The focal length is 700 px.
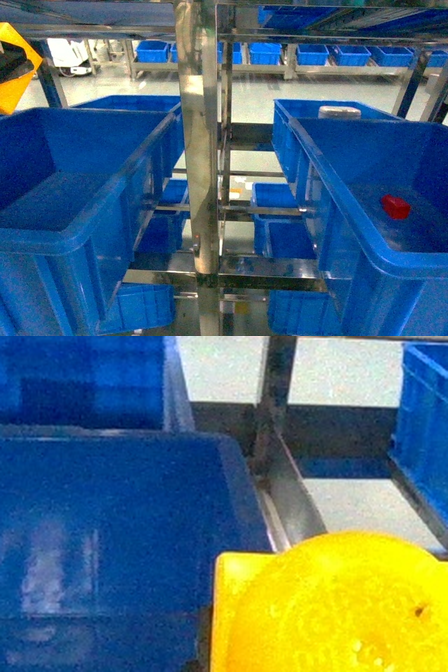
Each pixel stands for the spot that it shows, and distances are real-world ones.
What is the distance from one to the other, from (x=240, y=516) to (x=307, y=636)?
370 mm

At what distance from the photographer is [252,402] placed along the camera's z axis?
3.311ft

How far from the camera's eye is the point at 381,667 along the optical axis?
0.07 m

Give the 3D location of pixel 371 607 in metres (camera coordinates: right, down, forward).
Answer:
(0.015, 0.011, 0.071)

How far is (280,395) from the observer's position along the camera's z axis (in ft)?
3.20

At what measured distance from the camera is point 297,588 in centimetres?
7.2

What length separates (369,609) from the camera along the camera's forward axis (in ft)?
0.23

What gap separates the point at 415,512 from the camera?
0.98m

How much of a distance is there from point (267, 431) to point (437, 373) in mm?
240

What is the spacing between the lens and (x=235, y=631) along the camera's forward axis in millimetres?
76

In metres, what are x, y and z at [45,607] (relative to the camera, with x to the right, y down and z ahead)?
(-0.152, 0.089, 0.597)

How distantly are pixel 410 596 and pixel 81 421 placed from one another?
947mm

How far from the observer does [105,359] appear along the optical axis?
3.115 ft

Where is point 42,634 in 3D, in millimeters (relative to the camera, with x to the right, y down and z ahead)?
(-151, 109, 580)

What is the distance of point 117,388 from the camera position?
3.174ft

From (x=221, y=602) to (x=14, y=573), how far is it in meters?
0.52
